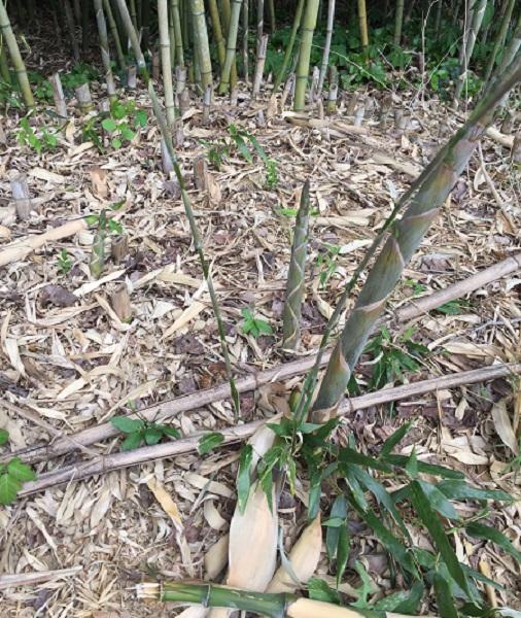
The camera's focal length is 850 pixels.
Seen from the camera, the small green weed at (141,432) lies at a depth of 1.51 meters.
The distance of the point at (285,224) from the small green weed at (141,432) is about 0.67 meters.
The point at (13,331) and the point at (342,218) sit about 0.79 meters from each other.
